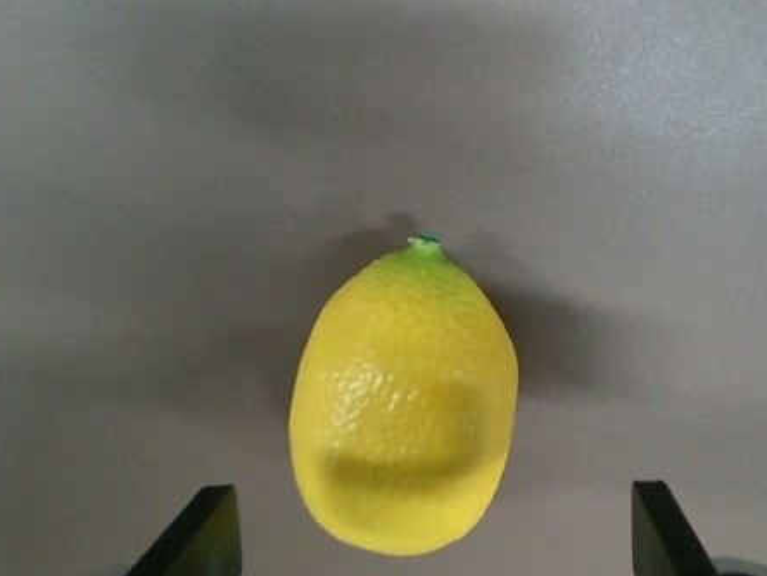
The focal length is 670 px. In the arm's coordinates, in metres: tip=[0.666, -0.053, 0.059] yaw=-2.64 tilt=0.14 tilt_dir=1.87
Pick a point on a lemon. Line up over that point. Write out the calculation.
Lemon: pixel (401, 417)
Where the gripper would land: (438, 480)
Gap right in the picture ≈ -0.009 m
Gap up in the picture ≈ 0.017 m
Picture right, in the arm's axes = (cos(yaw), sin(yaw)) = (cos(-2.64), sin(-2.64)) = (-0.877, -0.481)
Picture up, in the arm's axes = (-sin(yaw), cos(yaw)) = (0.481, -0.877)
Move = gap right * picture right + gap up * picture up = -0.009 * (-0.877, -0.481) + 0.017 * (0.481, -0.877) = (0.016, -0.011) m
Goal = tip + move = (0.666, -0.053) + (0.016, -0.011) = (0.682, -0.064) m
Length of the move = sqrt(0.016^2 + (-0.011)^2) = 0.019 m
Lined up already (within 0.02 m)? 0.019 < 0.02, so yes
